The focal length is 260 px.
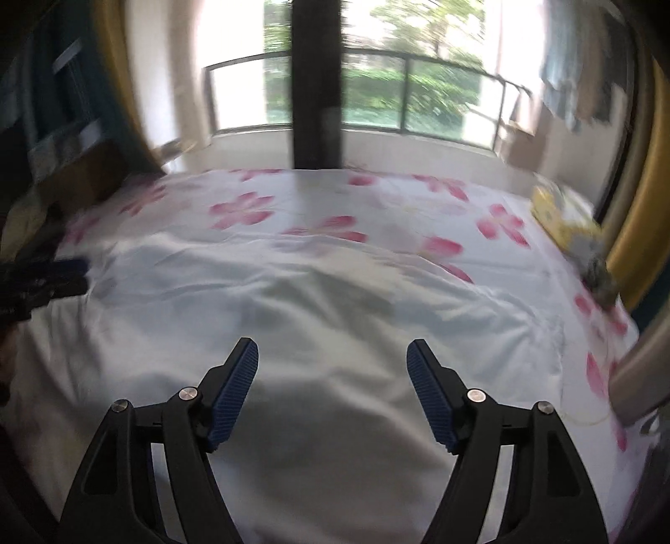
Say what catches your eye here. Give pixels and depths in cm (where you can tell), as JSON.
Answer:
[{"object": "balcony railing", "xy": [418, 67], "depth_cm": 121.6}, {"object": "dark pillar", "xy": [316, 84], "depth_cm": 36.4}, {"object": "yellow tissue box", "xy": [557, 213]}]

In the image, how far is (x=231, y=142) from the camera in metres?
1.685

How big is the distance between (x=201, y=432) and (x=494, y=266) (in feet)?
0.931

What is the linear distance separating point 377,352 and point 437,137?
1.894m

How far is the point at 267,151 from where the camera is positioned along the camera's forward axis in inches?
68.16

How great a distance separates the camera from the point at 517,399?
0.455 feet

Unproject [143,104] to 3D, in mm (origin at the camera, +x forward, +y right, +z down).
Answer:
(1038, -1229, -1127)

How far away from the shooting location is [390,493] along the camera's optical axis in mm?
105

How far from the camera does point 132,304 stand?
206mm

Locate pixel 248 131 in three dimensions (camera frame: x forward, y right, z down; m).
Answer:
(1.661, -0.646, -1.116)

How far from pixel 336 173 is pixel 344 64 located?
0.719ft

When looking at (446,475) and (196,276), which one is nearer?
(446,475)

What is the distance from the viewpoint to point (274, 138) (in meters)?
1.670

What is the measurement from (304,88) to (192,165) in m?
1.873

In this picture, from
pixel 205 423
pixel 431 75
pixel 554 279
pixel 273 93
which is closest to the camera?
pixel 205 423

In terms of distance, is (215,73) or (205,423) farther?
(215,73)

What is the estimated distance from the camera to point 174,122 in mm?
1398

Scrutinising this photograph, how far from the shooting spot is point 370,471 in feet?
0.381
